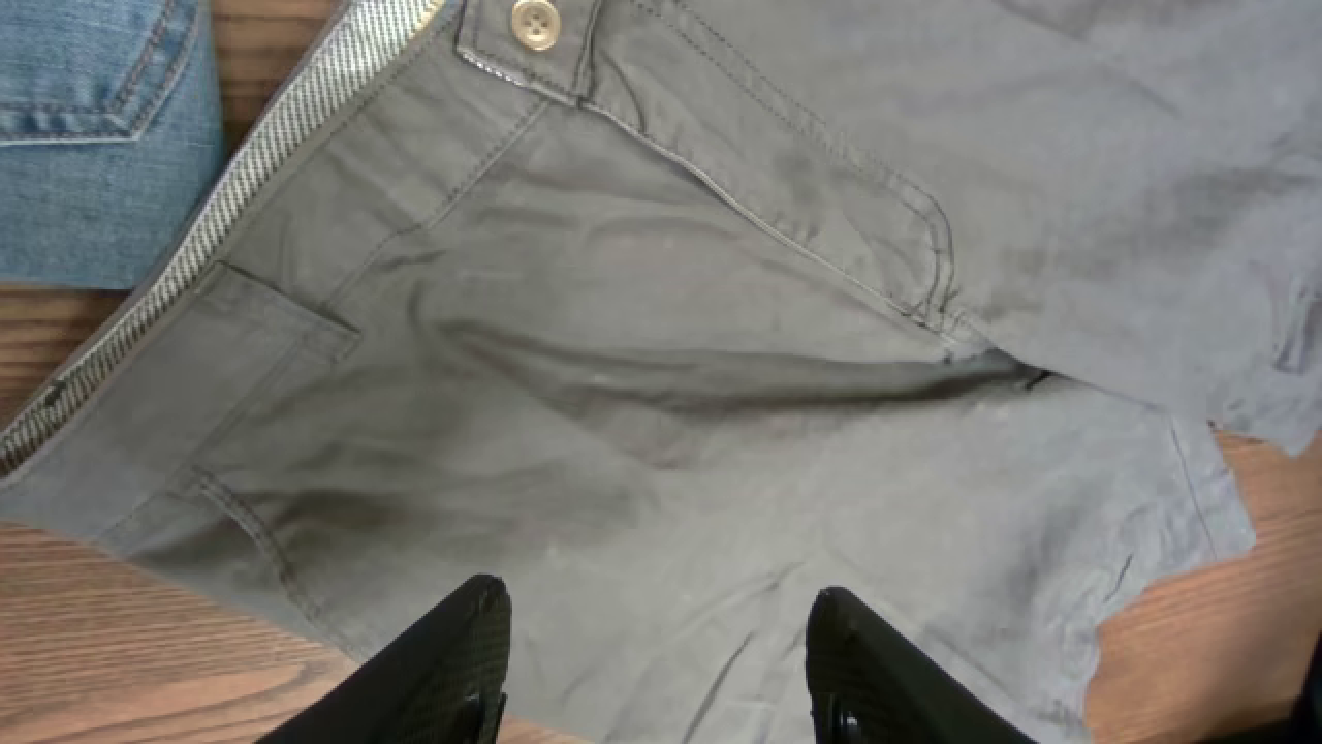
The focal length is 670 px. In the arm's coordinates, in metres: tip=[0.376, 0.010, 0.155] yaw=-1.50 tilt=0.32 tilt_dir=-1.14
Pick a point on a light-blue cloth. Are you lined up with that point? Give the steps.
Light-blue cloth: pixel (112, 141)
Where the gripper would land: (526, 319)
Error right in the picture ≈ -0.103 m
Error up in the picture ≈ 0.060 m
Picture right, in the arm's axes = (cos(yaw), sin(yaw)) = (cos(-1.50), sin(-1.50)) = (0.071, -0.997)
Picture up, in the arm's axes = (-sin(yaw), cos(yaw)) = (0.997, 0.071)
Move = error right × picture right + error up × picture up = -0.103 × (0.071, -0.997) + 0.060 × (0.997, 0.071) = (0.053, 0.107) m
Goal = tip + move = (0.376, 0.010) + (0.053, 0.107) = (0.429, 0.117) m
Distance to move = √(0.053² + 0.107²) = 0.119 m
Lined up (within 0.02 m)? 0.119 ≥ 0.02, so no
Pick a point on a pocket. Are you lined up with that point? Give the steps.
Pocket: pixel (93, 54)
Where the gripper would land: (526, 319)
Error right in the picture ≈ -0.102 m
Error up in the picture ≈ 0.080 m
Picture right, in the arm's axes = (cos(yaw), sin(yaw)) = (cos(-1.50), sin(-1.50)) = (0.071, -0.997)
Picture up, in the arm's axes = (-sin(yaw), cos(yaw)) = (0.997, 0.071)
Move = error right × picture right + error up × picture up = -0.102 × (0.071, -0.997) + 0.080 × (0.997, 0.071) = (0.073, 0.107) m
Goal = tip + move = (0.376, 0.010) + (0.073, 0.107) = (0.449, 0.117) m
Distance to move = √(0.073² + 0.107²) = 0.130 m
Lined up (within 0.02 m)? 0.130 ≥ 0.02, so no
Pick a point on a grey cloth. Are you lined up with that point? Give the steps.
Grey cloth: pixel (593, 344)
Where the gripper would land: (526, 319)
Error right in the picture ≈ 0.024 m
Error up in the picture ≈ -0.012 m
Picture right, in the arm's axes = (cos(yaw), sin(yaw)) = (cos(-1.50), sin(-1.50)) = (0.071, -0.997)
Picture up, in the arm's axes = (-sin(yaw), cos(yaw)) = (0.997, 0.071)
Move = error right × picture right + error up × picture up = 0.024 × (0.071, -0.997) + (-0.012) × (0.997, 0.071) = (-0.010, -0.025) m
Goal = tip + move = (0.376, 0.010) + (-0.010, -0.025) = (0.366, -0.015) m
Distance to move = √((-0.010)² + (-0.025)²) = 0.027 m
Lined up (within 0.02 m)? 0.027 ≥ 0.02, so no
